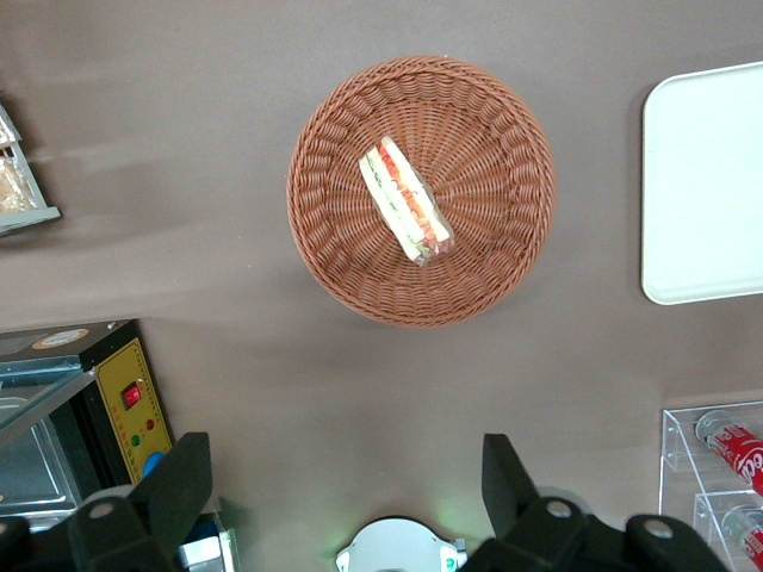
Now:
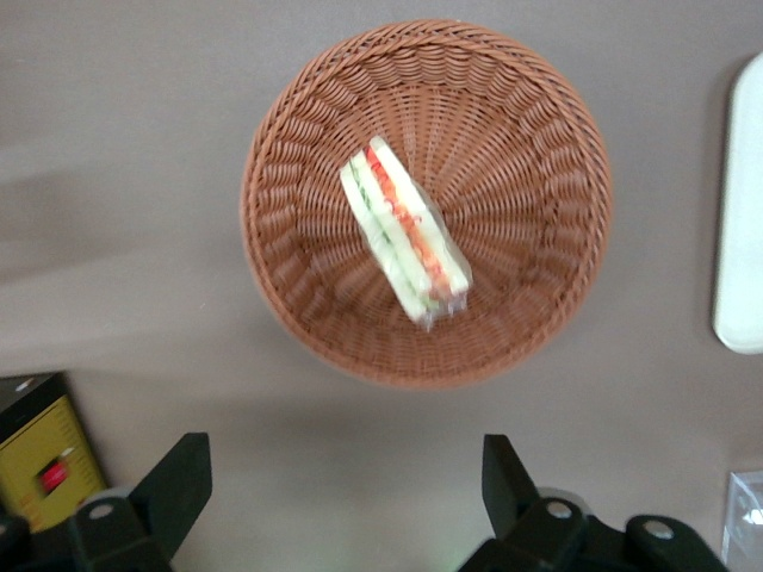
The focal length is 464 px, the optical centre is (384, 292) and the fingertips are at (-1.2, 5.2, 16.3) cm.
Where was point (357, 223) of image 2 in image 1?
[371, 199]
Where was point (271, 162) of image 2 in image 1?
[310, 154]
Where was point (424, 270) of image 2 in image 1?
[419, 226]
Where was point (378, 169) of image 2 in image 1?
[387, 159]
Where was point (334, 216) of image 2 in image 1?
[353, 196]
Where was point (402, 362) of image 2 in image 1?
[402, 307]
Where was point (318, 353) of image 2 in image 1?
[340, 298]
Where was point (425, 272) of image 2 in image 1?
[419, 228]
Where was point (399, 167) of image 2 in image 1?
[403, 157]
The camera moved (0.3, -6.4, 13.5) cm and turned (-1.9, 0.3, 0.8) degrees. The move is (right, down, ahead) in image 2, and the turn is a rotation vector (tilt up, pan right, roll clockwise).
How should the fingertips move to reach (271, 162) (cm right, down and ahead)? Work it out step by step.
In image 1: (310, 154)
Lens distortion: small
Corrected for the turn = (310, 154) rotated by (1.9, -0.3, -0.8) degrees = (305, 138)
Parallax in x = 305 - 271 = 34 px
Pixels from centre = 305 - 384 = -79 px
Depth = (focal length × move right - pixels from centre × move ahead) / parallax = (464 × 0.3 - (-79) × 13.5) / 34 = (139.2 - (-1066.5)) / 34 = 1205.7 / 34 = 35.5 cm
Right of the camera = (x - centre x) × depth / focal length = (271 - 384) × 35.5 / 464 = -8.6 cm
Down from the camera = (y - centre y) × depth / focal length = (162 - 292) × 35.5 / 464 = -9.9 cm
Offset = (right, down, depth) - fingertips = (-8.6, -9.9, 35.5) - (-1.2, 5.2, 16.3) = (-7.4, -15.1, 19.2) cm
Would the fingertips close on that exact spot? no
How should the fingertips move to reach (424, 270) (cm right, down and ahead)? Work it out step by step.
In image 1: (419, 226)
Lens distortion: small
Corrected for the turn = (419, 226) rotated by (1.9, -0.3, -0.8) degrees = (416, 210)
Parallax in y = 210 - 270 = -60 px
Pixels from centre = 210 - 292 = -82 px
Depth = (focal length × move down - pixels from centre × move ahead) / parallax = (464 × (-6.4) - (-82) × 13.5) / (-60) = (-2969.6 - (-1107)) / (-60) = -1862.6 / (-60) = 31.0 cm
Right of the camera = (x - centre x) × depth / focal length = (424 - 384) × 31.0 / 464 = 2.7 cm
Down from the camera = (y - centre y) × depth / focal length = (270 - 292) × 31.0 / 464 = -1.5 cm
Offset = (right, down, depth) - fingertips = (2.7, -1.5, 31.0) - (-1.2, 5.2, 16.3) = (3.9, -6.7, 14.7) cm
Would the fingertips close on that exact spot? no
